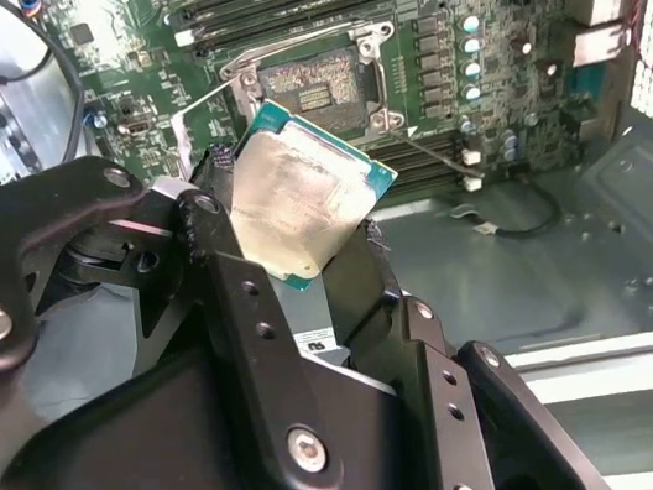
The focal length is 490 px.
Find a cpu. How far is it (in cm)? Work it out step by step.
Pixel: (302, 192)
Edges: (237, 145), (348, 236)
Size in the image = √((348 − 237)² + (236 − 145)²) = 144 px
Physical size ≈ 4.4 cm
Distance = focal length × physical size / size in the image = 490 × 4.4 / 144 = 15.0 cm
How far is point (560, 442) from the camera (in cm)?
9.1
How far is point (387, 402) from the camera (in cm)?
8.8
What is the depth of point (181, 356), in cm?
7.7
